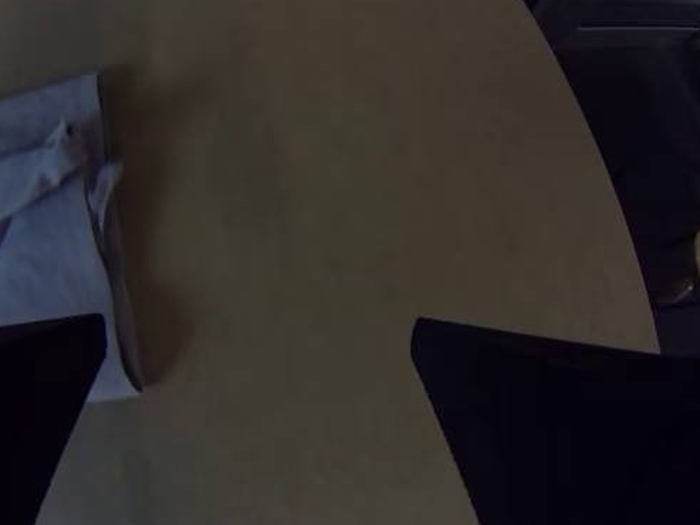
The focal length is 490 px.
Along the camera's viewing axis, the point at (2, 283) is 8.7 in out.
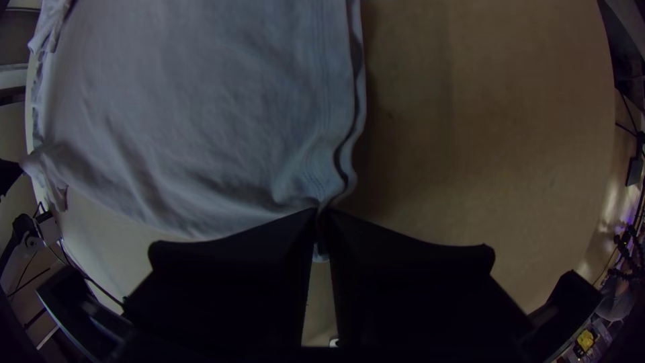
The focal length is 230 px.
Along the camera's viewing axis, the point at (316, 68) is 4.4 in out.
